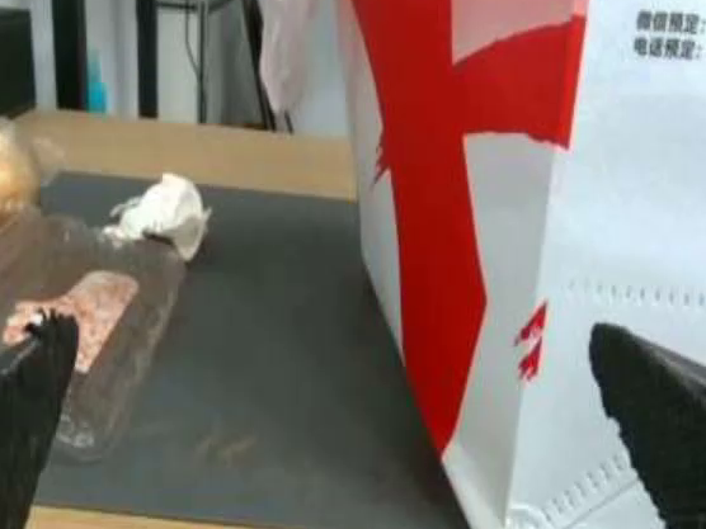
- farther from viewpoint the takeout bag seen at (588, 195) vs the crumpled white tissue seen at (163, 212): crumpled white tissue
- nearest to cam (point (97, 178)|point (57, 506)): point (57, 506)
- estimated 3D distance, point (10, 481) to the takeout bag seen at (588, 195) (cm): 20.1
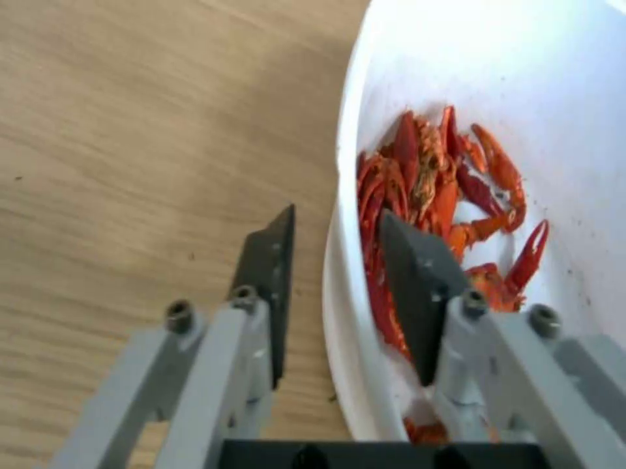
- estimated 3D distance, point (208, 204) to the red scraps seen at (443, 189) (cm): 13.9
